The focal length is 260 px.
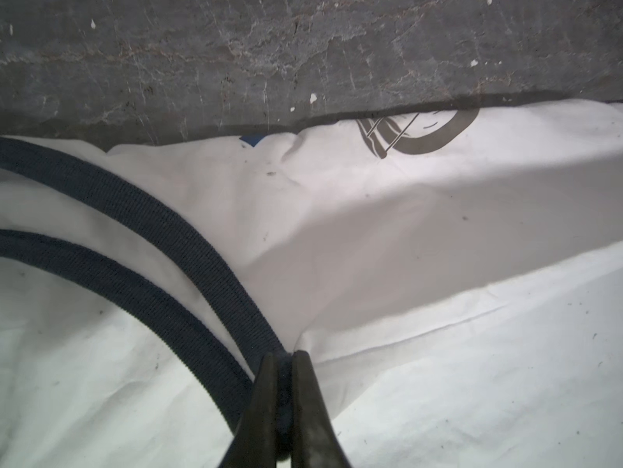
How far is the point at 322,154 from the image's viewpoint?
0.17 metres

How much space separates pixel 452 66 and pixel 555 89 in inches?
4.02

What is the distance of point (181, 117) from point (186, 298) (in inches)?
3.88

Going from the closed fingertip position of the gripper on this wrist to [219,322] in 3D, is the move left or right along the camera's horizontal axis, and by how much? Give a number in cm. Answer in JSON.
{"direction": "left", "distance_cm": 3.7}

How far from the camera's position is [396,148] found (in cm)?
18.7

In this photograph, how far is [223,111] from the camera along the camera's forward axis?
0.15 meters

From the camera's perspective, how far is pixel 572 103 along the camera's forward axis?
23.7 centimetres

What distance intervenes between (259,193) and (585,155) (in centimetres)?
26.9

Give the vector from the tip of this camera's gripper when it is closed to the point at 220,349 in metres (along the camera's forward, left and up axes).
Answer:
(0.026, 0.034, -0.003)

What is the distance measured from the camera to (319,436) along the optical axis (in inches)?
2.53

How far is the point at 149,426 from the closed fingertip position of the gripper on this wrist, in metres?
0.10

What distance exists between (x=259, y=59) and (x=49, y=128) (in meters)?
0.12

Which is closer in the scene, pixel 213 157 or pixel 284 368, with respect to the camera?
pixel 284 368

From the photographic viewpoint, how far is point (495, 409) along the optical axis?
208mm

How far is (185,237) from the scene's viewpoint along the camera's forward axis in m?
0.12

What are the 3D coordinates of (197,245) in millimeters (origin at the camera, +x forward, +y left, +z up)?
(125, 57, -5)

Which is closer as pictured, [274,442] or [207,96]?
[274,442]

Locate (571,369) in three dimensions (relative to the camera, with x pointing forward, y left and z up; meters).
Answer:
(0.232, -0.205, -0.101)

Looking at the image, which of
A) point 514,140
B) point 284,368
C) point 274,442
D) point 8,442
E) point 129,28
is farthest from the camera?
point 514,140

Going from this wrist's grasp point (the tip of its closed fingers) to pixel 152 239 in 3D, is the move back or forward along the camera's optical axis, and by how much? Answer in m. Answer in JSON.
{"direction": "forward", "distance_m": 0.028}

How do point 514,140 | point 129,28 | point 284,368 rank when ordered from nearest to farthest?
point 284,368, point 129,28, point 514,140

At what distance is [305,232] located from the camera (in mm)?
164

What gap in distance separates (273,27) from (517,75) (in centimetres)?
20.0

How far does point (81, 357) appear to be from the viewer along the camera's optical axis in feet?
0.40

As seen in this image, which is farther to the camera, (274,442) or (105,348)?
(105,348)

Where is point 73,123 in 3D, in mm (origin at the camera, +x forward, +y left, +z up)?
(131, 132, 57)

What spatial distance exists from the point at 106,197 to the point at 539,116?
12.19 inches
